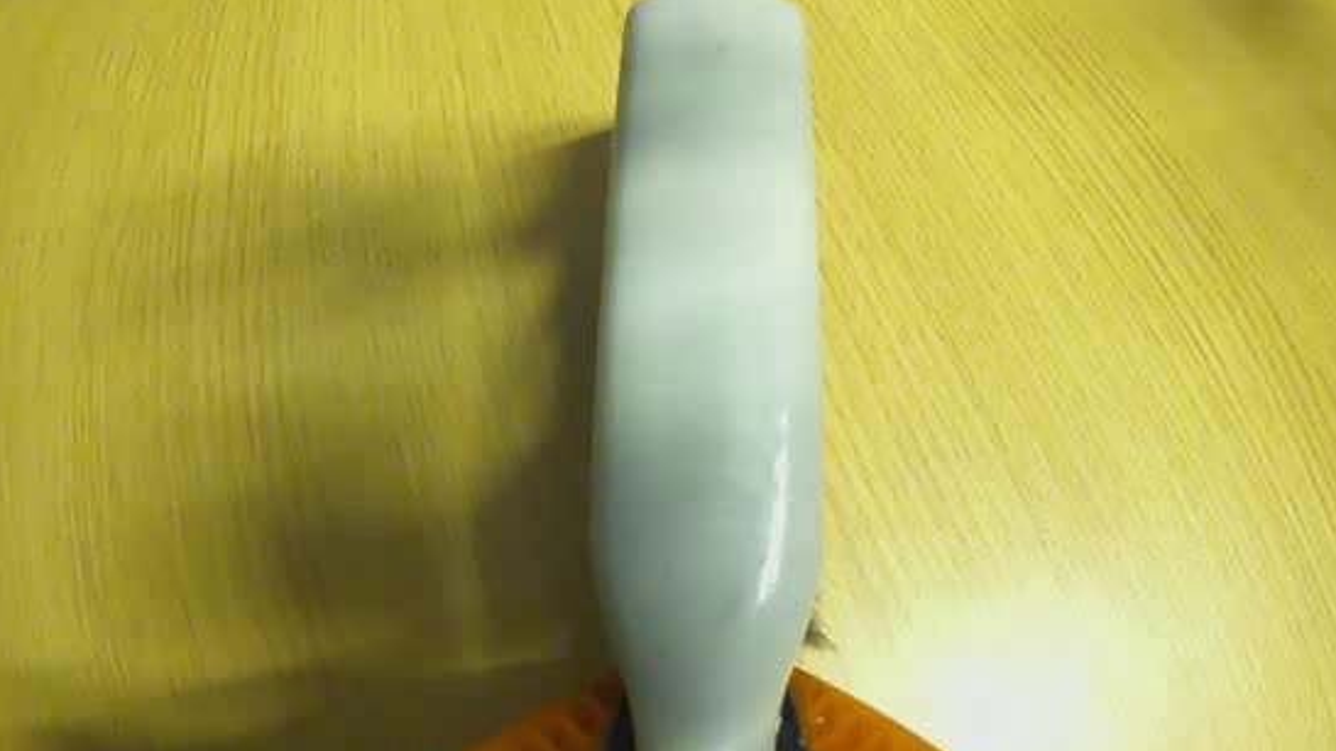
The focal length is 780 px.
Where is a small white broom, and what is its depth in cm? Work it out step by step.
Location: (713, 351)
Opposite edges: (600, 591), (816, 591)
Apparent size = 816 - 600 = 216 px
True size: about 3.1 cm
Depth = focal length * true size / apparent size = 780 * 3.1 / 216 = 11.2 cm
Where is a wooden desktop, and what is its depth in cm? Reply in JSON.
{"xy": [160, 250], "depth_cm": 17.6}
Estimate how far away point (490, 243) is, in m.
0.178
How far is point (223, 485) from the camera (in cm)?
15.2
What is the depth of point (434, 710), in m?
0.136
